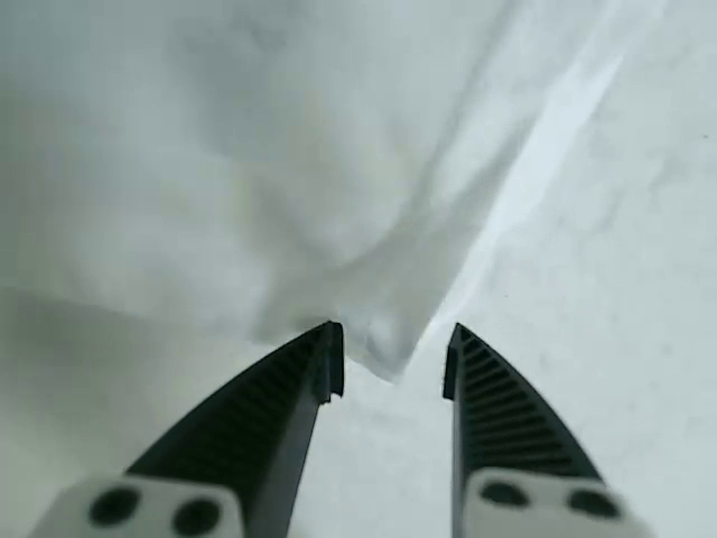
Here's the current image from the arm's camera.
viewer distance to the surface at (155,495): 0.075 m
farthest of the surface at (74,365) and the surface at (491,28): the surface at (74,365)
farther of the surface at (21,92) and the surface at (84,381): the surface at (84,381)
the surface at (92,363) camera range: 0.194 m
the surface at (155,495) to the surface at (92,363) straight line: 0.140 m
